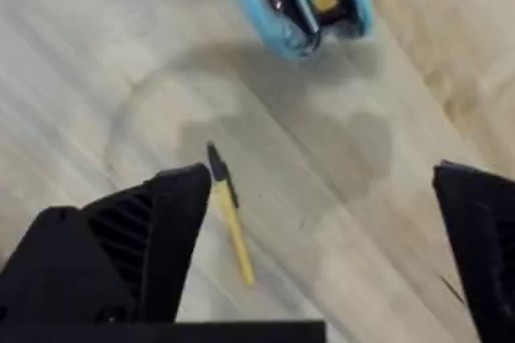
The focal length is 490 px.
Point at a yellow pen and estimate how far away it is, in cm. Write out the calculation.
Position in the image: (226, 196)
Edges: (209, 142), (253, 284)
Apparent span = √((253 - 209)² + (284 - 142)²) = 149 px
Real span ≈ 14.6 cm
Distance from the camera = focal length × real span / apparent span = 490 × 14.6 / 149 = 48.0 cm
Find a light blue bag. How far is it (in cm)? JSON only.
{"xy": [292, 42], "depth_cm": 39.3}
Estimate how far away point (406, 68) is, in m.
0.470
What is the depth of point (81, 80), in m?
0.413
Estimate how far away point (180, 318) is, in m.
0.477
